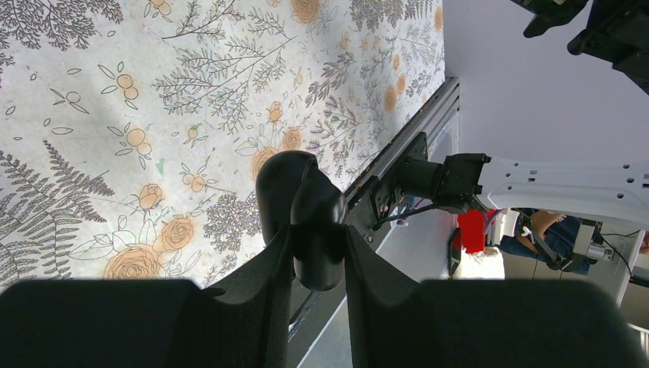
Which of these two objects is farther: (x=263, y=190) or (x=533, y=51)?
(x=533, y=51)

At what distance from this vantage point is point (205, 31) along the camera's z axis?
0.251m

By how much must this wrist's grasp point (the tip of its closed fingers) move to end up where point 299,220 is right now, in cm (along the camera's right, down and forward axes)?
(-0.8, -0.6, -2.2)

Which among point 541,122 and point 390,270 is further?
point 541,122

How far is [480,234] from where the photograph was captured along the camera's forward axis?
3.075 feet

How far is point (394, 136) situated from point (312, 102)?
219 mm

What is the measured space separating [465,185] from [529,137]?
0.382m

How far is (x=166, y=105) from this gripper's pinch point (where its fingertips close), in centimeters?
16.5

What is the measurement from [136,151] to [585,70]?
739mm

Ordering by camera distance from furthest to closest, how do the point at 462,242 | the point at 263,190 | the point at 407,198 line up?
the point at 462,242, the point at 407,198, the point at 263,190

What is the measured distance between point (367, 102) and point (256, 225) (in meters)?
0.236

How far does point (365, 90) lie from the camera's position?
1.458 ft

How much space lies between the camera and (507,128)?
2.453ft

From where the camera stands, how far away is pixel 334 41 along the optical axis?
37.3 cm

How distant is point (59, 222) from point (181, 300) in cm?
22.3

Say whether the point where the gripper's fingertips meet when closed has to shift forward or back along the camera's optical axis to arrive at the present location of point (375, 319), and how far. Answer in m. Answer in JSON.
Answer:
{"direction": "back", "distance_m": 0.085}

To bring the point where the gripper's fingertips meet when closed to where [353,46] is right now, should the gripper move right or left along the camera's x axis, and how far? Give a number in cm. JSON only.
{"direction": "right", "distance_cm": 3.7}

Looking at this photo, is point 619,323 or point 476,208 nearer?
point 619,323

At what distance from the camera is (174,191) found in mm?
256

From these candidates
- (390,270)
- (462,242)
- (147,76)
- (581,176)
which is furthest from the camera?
(462,242)

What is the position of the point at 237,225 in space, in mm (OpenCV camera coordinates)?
(-84, 36, 312)

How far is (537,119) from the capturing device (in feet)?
2.291

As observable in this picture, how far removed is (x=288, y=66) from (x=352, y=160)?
0.169m

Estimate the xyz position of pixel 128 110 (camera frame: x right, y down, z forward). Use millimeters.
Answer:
(-133, -51, 219)

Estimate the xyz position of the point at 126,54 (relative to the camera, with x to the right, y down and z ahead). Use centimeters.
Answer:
(-13.0, -8.6, 21.2)

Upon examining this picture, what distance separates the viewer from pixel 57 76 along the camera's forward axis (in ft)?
0.611

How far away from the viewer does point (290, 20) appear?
1.038ft
